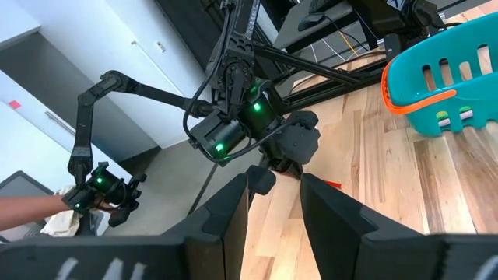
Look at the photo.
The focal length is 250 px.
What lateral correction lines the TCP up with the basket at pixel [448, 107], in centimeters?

Probably 26.1 cm to the right.

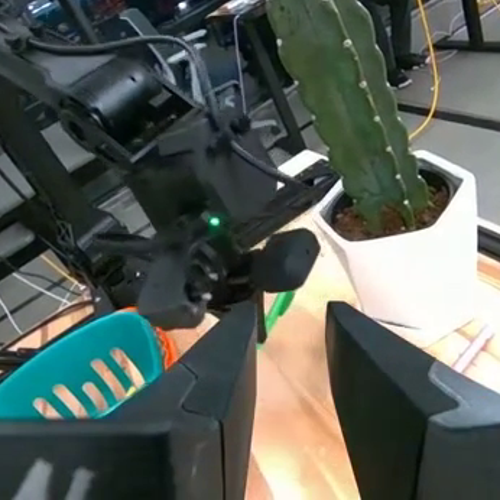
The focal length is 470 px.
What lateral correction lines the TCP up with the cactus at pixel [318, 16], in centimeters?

Probably 3.3 cm to the right.

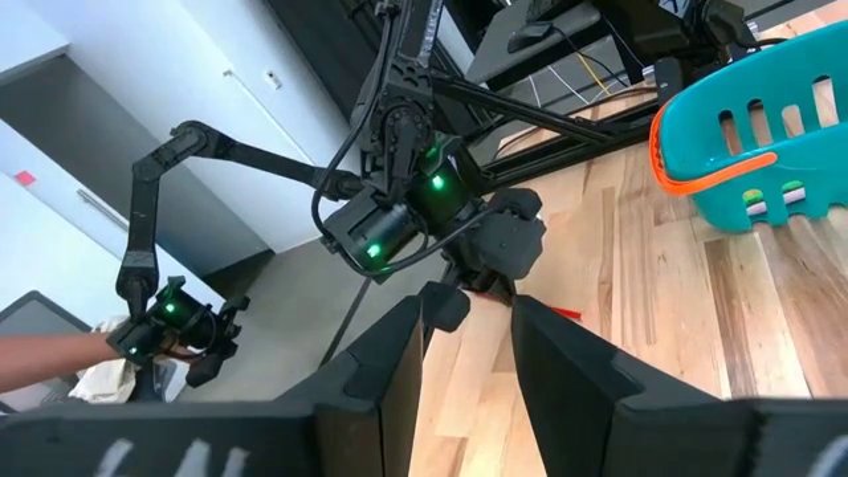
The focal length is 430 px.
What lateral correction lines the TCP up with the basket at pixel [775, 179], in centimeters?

Probably 26.7 cm to the right.

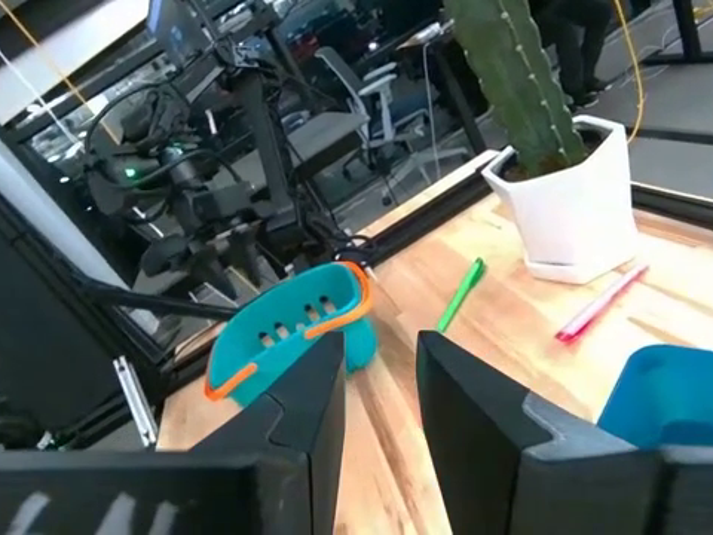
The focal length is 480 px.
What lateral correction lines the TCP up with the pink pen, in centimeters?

Probably 22.2 cm to the right.

